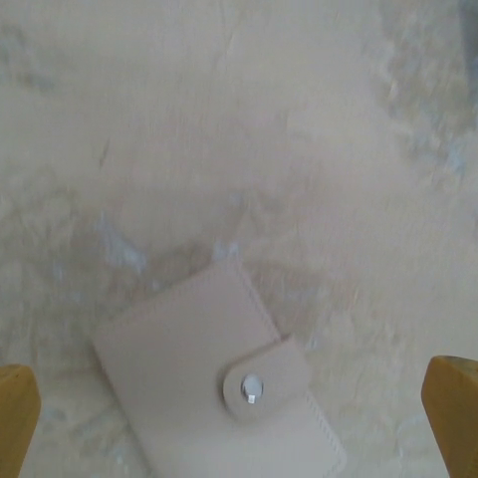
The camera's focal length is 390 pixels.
**Where do I need to move, side to side and up and down, to be pointing at the wallet at <210, 385>?**
left 0.3 inches / down 2.8 inches

**How far past the fingertips, in the pointing direction, is the wallet at <210, 385>?**
2.5 inches

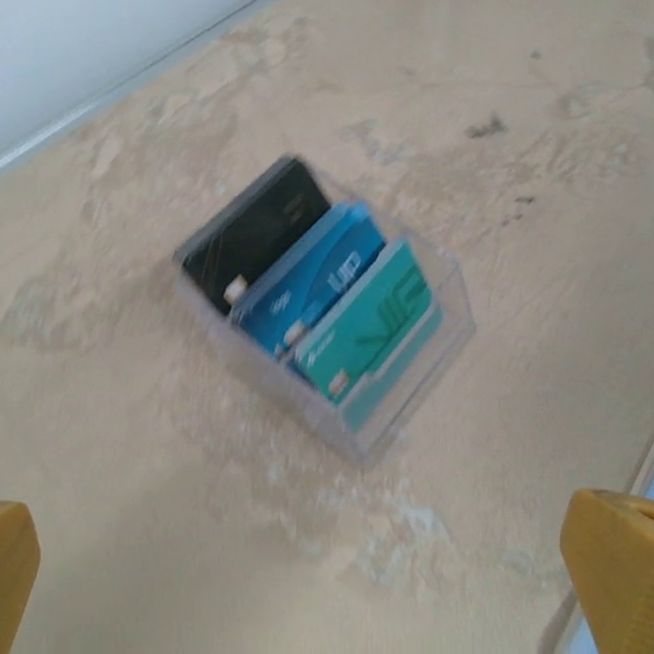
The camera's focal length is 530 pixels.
**How far past the fingertips, in the pointing direction, is the credit card at <292, 296>?**
6.6 inches

